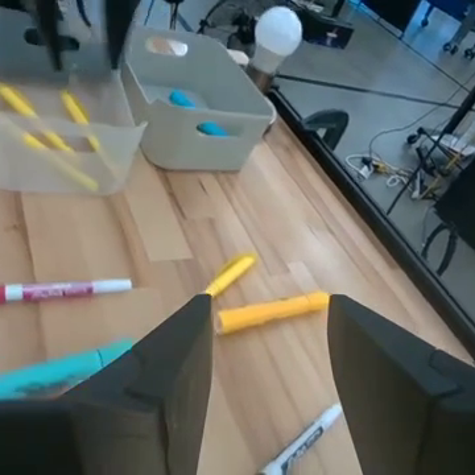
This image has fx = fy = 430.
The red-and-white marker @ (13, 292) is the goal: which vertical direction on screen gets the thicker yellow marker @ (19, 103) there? down
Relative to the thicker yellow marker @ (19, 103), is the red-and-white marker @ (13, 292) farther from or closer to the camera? closer
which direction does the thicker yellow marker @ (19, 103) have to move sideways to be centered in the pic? right
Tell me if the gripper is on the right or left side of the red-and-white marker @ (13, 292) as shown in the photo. right
